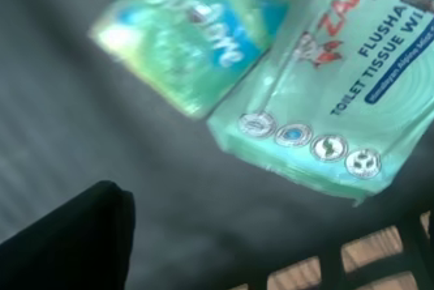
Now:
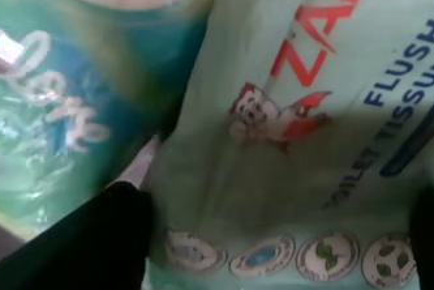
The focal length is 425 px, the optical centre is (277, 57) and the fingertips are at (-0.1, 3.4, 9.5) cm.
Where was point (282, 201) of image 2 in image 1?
[314, 98]
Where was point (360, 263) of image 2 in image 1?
[345, 157]
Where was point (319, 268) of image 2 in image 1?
[322, 153]
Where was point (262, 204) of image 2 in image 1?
[299, 99]
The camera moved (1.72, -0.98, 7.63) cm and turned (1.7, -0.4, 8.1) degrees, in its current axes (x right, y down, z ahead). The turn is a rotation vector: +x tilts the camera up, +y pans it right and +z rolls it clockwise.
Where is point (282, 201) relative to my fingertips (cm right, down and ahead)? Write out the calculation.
Match in image 1: (314, 98)
Lens distortion: small
Corrected for the turn = (314, 98) rotated by (-1.7, 0.4, -8.1) degrees = (323, 105)
Parallax in y = 105 - 201 = -96 px
Pixels from centre = 105 - 57 = 48 px
Depth = (focal length * move down - pixels from centre * move ahead) / parallax = (425 * (-0.98) - 48 * 7.63) / (-96) = (-416.5 - 366.24) / (-96) = -782.74 / (-96) = 8.2 cm
Right of the camera = (x - centre x) * depth / focal length = (282 - 277) * 8.2 / 425 = 0.1 cm
Down from the camera = (y - centre y) * depth / focal length = (201 - 57) * 8.2 / 425 = 2.8 cm
Offset = (right, down, depth) - fingertips = (0.1, 2.8, 8.2) - (-0.1, 3.4, 9.5) = (0.2, -0.6, -1.3) cm
Between the fingers? maybe
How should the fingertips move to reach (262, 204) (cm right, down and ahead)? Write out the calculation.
Match in image 1: (299, 99)
Lens distortion: small
Corrected for the turn = (299, 99) rotated by (-1.7, 0.4, -8.1) degrees = (309, 108)
Parallax in y = 108 - 204 = -96 px
Pixels from centre = 108 - 57 = 51 px
Depth = (focal length * move down - pixels from centre * move ahead) / parallax = (425 * (-0.98) - 51 * 7.63) / (-96) = (-416.5 - 389.13) / (-96) = -805.63 / (-96) = 8.4 cm
Right of the camera = (x - centre x) * depth / focal length = (262 - 277) * 8.4 / 425 = -0.3 cm
Down from the camera = (y - centre y) * depth / focal length = (204 - 57) * 8.4 / 425 = 2.9 cm
Offset = (right, down, depth) - fingertips = (-0.3, 2.9, 8.4) - (-0.1, 3.4, 9.5) = (-0.2, -0.5, -1.1) cm
Between the fingers? yes
